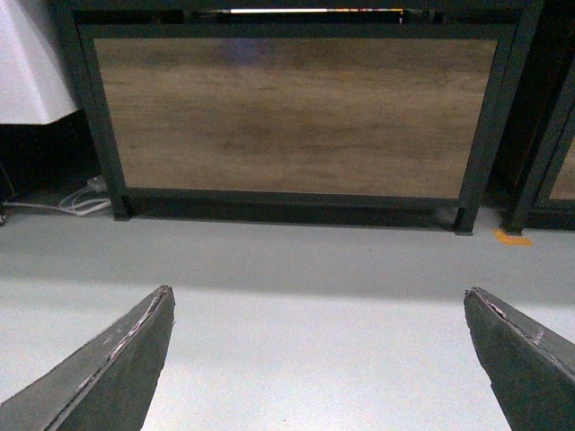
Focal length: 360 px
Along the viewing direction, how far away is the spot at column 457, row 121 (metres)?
Maybe 0.886 meters.
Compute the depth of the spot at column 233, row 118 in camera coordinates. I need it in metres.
About 0.923 meters.
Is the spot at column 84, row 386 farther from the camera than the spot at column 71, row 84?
no
